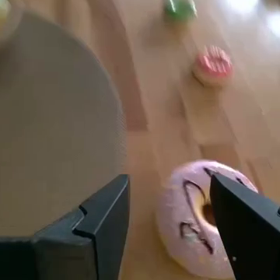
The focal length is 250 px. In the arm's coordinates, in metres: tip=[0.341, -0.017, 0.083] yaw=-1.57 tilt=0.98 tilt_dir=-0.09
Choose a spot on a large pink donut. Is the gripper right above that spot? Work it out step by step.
Large pink donut: at (189, 222)
Going straight down, the gripper lands at: (146, 240)
Error right in the image ≈ 0.025 m
Error up in the image ≈ 0.005 m
Image right, in the arm's axes = (cos(yaw), sin(yaw)) = (cos(-1.57), sin(-1.57)) = (0.001, -1.000)
Image up, in the arm's axes = (-sin(yaw), cos(yaw)) = (1.000, 0.001)
Move = error right × image right + error up × image up = 0.025 × (0.001, -1.000) + 0.005 × (1.000, 0.001) = (0.005, -0.025) m
Target = tip + move = (0.341, -0.017) + (0.005, -0.025) = (0.346, -0.042) m
Length of the move = √(0.005² + (-0.025)²) = 0.025 m
Lined up (within 0.02 m)? 0.025 ≥ 0.02, so no
